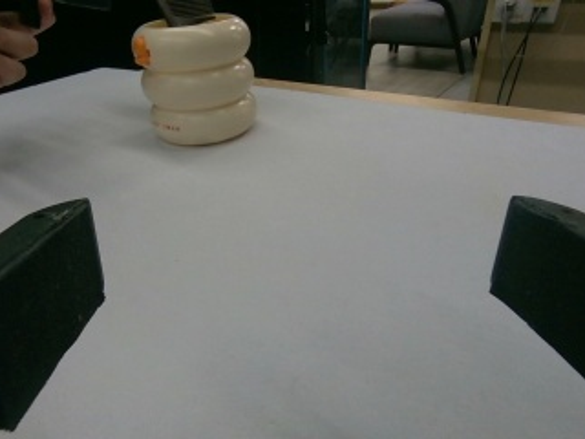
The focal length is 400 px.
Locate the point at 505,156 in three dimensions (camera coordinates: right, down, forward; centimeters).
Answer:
(16.2, -4.8, 31.2)

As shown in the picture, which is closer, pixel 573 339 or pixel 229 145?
pixel 573 339

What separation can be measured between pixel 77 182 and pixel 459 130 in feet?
1.081

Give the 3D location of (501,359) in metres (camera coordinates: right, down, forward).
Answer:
(0.082, 0.055, 0.161)

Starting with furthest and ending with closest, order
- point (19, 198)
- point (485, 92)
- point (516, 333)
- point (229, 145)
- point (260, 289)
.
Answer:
point (485, 92), point (229, 145), point (19, 198), point (260, 289), point (516, 333)

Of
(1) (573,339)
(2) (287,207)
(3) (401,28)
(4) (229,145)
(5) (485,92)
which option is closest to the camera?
(1) (573,339)

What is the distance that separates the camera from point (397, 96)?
1.701 ft

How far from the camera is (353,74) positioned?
2.111 meters

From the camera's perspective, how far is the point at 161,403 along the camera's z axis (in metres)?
0.150

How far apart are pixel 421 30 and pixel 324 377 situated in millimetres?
3295

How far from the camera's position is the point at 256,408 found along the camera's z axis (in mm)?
147

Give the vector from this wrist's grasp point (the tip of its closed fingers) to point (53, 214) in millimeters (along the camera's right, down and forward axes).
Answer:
(-49, -7, -38)

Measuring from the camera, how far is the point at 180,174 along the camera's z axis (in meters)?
0.314

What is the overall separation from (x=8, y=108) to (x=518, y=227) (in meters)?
0.613

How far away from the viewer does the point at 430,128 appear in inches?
14.46

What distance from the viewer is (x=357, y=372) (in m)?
0.159

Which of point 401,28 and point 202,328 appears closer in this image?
point 202,328

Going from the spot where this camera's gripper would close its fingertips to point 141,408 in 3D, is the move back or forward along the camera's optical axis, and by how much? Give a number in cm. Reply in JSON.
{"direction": "forward", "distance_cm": 3.5}

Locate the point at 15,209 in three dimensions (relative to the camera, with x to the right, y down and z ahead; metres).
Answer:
(-0.204, -0.007, 0.280)

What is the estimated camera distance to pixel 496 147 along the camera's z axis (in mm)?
326

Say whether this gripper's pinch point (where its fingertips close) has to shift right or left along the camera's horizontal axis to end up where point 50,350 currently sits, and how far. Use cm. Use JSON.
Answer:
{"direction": "left", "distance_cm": 4.5}

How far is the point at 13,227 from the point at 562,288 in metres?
0.105

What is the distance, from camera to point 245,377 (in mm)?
158

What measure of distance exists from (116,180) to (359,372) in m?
0.245

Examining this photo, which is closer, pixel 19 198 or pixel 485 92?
pixel 19 198

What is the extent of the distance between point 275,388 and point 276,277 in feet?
0.214

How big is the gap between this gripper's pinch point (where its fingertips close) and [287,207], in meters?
0.154
